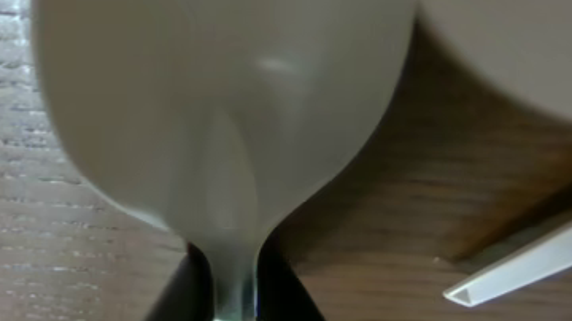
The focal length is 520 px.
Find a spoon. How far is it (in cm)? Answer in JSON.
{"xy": [223, 26], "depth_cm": 6.3}
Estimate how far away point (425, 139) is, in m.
0.07
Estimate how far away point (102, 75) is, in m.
0.07
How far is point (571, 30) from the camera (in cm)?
6.2
